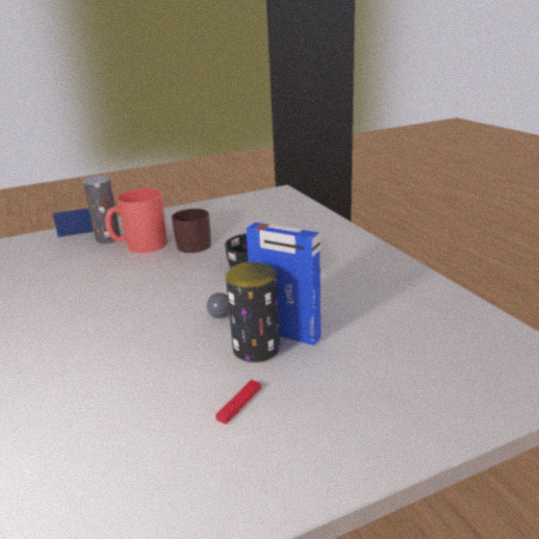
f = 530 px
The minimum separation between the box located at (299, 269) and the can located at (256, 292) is 0.010m.
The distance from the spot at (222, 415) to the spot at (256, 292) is 0.152m.
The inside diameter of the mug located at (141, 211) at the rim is 0.083m.
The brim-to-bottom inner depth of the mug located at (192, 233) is 0.064m.
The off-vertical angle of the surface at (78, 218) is 0°.
